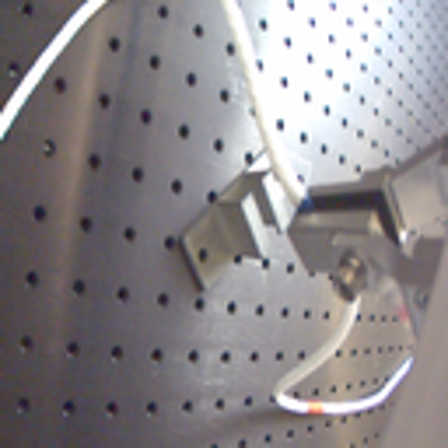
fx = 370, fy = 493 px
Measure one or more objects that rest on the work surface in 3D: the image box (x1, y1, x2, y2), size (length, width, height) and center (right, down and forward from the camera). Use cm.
metal bracket: [182, 158, 294, 287], [8.7, 3.6, 2.9], [1.8, -0.4, 22.4] cm

